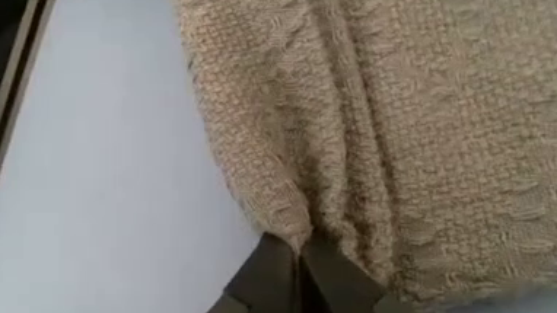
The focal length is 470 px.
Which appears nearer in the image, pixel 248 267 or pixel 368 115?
pixel 248 267

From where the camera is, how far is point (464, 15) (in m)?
0.12

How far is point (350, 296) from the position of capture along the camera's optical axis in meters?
0.07

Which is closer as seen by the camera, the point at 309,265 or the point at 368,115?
the point at 309,265

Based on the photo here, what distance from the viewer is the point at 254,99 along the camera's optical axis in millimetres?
111

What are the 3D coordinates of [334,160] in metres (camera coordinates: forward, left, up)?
(0.112, -0.013, -0.001)

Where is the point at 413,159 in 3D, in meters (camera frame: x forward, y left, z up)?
(0.117, -0.032, -0.001)

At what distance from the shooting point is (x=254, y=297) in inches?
2.80

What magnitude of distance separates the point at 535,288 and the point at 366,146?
49 millimetres

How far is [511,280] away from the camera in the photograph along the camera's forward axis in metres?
0.11

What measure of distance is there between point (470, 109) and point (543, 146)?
0.058 ft

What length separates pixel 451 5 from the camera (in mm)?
126

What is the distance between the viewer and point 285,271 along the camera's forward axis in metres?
0.08

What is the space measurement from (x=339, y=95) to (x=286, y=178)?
0.03 meters

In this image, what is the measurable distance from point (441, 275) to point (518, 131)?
0.125ft

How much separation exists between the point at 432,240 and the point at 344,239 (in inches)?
0.83

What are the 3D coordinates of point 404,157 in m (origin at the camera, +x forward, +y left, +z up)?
(0.118, -0.030, 0.000)

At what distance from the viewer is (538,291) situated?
4.30 inches

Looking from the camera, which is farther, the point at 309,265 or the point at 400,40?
the point at 400,40

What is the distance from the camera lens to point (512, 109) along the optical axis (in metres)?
0.12
